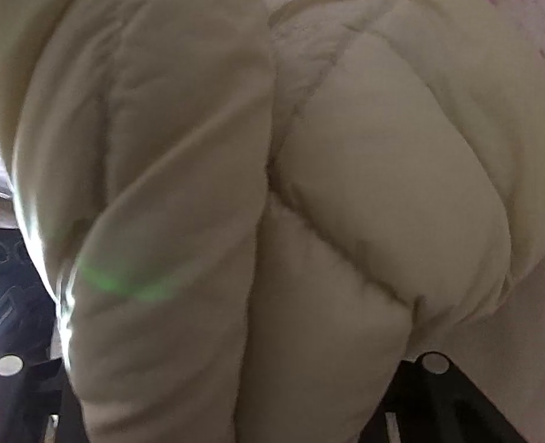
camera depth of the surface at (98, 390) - 2.1 in.
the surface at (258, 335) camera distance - 2.4 in.
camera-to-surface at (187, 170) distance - 2.0 in.
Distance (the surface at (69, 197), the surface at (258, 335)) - 1.6 in.
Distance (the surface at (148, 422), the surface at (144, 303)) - 0.9 in.
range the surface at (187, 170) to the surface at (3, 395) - 2.6 in.
